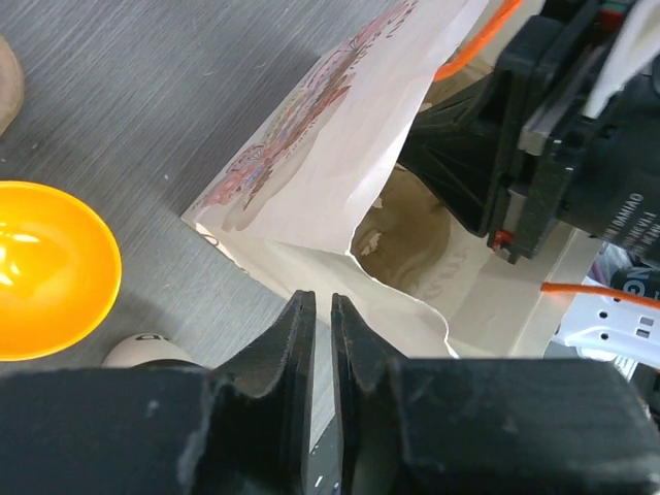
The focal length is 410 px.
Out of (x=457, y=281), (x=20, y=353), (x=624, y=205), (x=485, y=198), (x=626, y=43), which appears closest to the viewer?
(x=626, y=43)

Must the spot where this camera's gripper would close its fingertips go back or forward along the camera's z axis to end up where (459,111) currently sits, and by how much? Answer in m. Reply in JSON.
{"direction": "forward", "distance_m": 0.021}

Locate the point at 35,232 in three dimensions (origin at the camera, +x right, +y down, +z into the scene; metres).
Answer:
(-0.202, -0.012, 0.274)

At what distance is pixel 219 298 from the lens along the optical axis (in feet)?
1.217

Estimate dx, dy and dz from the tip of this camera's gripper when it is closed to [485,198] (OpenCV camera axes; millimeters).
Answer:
(73, -41, 32)

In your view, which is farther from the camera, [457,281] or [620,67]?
[457,281]

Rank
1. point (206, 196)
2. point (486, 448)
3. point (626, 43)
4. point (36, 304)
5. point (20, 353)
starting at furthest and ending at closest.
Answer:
point (206, 196) > point (36, 304) > point (20, 353) > point (626, 43) > point (486, 448)

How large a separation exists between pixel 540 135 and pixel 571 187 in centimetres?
3.9

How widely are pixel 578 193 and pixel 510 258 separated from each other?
1.87 inches

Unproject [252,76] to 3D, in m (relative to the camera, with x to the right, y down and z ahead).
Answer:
(-0.071, -0.155, 0.362)

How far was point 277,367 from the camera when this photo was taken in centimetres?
7.9

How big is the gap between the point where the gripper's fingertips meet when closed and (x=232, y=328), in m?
0.254

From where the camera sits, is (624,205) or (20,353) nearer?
(624,205)

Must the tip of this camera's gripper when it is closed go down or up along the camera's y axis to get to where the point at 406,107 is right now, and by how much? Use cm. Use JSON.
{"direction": "up", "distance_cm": 6.5}

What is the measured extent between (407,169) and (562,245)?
0.084 metres

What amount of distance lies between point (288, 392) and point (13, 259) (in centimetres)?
28.9

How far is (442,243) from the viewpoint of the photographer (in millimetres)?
233

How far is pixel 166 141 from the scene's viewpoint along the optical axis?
33.3cm

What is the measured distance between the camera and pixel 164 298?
34.7cm

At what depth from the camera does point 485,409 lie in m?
0.032

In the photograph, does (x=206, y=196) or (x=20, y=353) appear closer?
(x=20, y=353)

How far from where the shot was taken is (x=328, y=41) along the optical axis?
39.5 cm

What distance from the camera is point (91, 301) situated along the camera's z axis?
0.917 ft

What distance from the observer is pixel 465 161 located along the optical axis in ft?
0.594

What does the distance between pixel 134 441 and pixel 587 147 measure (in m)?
0.133

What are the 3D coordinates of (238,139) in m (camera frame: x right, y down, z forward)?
(-0.083, -0.099, 0.363)

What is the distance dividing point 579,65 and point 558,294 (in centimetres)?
10.4
